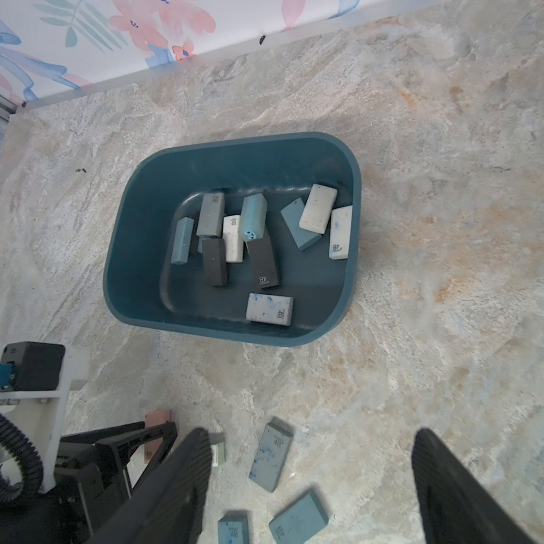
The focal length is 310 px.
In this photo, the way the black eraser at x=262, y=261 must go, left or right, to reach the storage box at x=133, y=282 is left.
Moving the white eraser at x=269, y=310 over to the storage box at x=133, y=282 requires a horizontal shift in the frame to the left.
